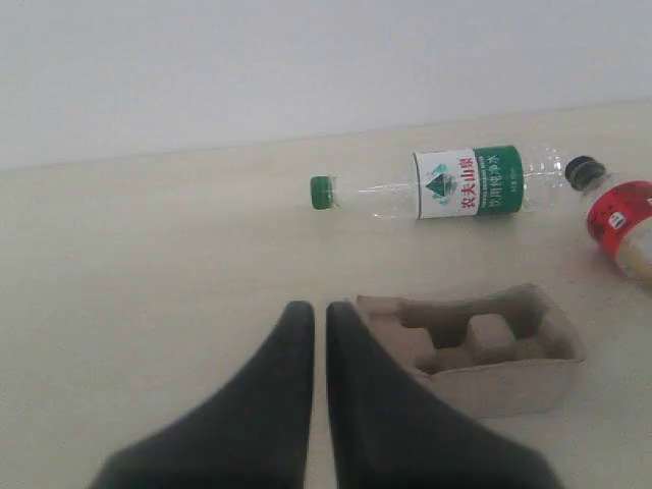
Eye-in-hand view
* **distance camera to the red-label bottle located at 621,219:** 38.0 cm
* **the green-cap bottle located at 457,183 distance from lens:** 45.6 cm
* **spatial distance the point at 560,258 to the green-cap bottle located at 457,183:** 10.6 cm
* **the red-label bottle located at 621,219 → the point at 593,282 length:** 5.2 cm
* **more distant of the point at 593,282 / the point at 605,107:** the point at 605,107
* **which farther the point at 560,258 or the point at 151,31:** the point at 151,31
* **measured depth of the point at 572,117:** 63.3 cm
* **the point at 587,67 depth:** 65.0 cm
